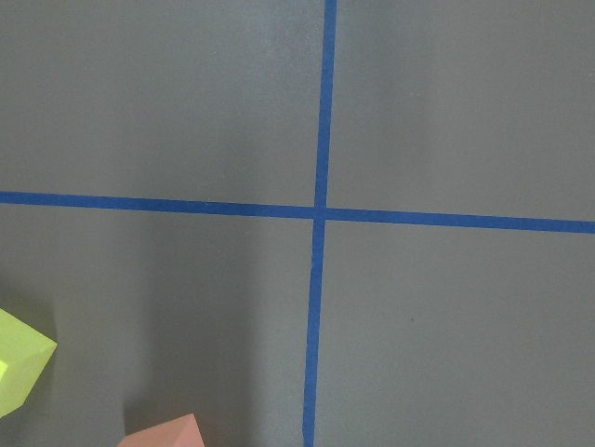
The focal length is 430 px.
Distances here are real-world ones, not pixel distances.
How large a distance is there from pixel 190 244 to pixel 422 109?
0.227 metres

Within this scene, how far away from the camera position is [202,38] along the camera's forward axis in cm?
36.1

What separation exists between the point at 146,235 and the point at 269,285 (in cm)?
11.1

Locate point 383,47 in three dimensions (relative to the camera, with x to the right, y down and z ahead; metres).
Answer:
(0.073, -0.148, 0.363)

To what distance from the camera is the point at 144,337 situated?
35.9cm

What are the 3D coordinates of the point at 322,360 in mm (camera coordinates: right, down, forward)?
(21, 117, 360)

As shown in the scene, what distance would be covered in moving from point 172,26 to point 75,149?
0.132m

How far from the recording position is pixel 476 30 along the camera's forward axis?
0.363m

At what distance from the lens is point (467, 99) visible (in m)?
0.363

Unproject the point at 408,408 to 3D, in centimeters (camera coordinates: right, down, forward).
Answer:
(9.3, 15.7, 36.1)

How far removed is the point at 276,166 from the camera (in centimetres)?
36.1

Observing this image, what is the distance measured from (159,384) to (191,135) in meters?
0.210

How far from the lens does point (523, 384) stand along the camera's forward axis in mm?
361

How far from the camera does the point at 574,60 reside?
364 millimetres

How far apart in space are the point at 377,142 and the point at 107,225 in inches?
9.36

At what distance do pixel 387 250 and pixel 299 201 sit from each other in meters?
0.084

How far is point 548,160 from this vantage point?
36.3 centimetres

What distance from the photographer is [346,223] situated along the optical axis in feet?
1.186
